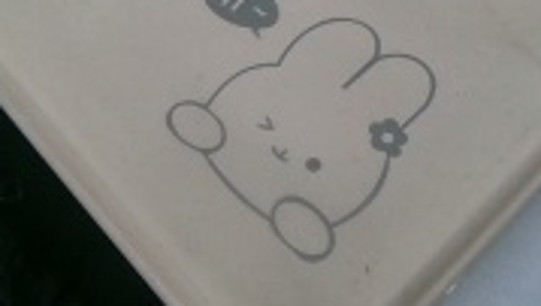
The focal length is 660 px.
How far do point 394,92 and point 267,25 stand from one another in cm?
4.9

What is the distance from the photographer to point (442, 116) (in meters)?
0.20

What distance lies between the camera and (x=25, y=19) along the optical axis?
0.768 feet

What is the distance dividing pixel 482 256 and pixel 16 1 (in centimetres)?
18.2

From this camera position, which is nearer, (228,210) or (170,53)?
(228,210)

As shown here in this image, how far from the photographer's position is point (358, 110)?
0.667ft

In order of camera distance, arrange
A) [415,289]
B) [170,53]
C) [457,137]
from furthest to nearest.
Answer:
[170,53] → [457,137] → [415,289]

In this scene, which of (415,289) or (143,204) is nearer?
(415,289)

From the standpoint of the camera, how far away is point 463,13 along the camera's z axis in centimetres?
21.5

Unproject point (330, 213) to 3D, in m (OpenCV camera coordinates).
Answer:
(0.017, 0.017, 0.189)

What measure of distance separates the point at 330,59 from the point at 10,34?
115mm

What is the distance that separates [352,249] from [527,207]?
1.96 inches

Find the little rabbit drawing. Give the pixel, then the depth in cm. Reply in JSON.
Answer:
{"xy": [303, 137], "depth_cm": 20.1}

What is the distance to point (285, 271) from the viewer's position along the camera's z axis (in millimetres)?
183

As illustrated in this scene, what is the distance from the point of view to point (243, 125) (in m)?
0.20

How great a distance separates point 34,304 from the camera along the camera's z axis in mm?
209

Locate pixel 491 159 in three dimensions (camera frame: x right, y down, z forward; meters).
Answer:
(0.063, 0.001, 0.192)

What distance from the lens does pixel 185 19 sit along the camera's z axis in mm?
226
